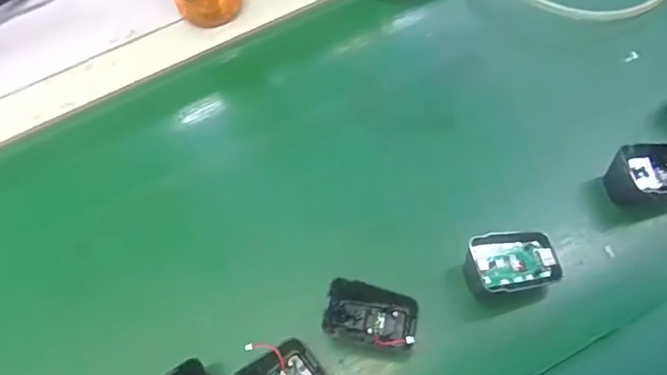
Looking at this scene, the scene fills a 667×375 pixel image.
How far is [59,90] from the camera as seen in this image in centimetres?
52.8

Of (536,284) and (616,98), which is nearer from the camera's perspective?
(536,284)

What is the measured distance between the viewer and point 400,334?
405 millimetres

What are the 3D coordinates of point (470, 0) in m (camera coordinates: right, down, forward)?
(0.138, -0.189, 0.543)

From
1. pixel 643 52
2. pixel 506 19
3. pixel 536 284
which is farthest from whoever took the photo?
pixel 506 19

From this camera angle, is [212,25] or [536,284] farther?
[212,25]

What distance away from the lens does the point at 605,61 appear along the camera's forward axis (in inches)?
20.01

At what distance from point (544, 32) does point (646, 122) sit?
0.13 m

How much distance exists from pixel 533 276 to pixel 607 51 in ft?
0.81

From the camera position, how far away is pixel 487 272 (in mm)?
394

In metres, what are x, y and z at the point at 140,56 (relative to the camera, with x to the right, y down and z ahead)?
(-0.194, -0.131, 0.539)

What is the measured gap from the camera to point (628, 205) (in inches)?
17.33

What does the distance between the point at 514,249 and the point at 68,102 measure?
433 mm

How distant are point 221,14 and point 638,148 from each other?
0.39 m

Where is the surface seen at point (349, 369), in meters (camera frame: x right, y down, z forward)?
(0.012, 0.137, 0.404)

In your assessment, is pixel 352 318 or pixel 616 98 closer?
pixel 352 318

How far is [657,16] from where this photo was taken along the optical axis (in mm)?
470

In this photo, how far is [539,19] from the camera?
52.7 centimetres

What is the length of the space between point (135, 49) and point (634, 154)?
46.8 cm

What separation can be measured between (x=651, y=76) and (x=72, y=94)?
54.3cm

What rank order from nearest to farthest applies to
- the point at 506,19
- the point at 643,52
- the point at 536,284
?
the point at 536,284 → the point at 643,52 → the point at 506,19

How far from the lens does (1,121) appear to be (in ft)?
1.71

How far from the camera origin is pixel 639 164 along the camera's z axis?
0.43m
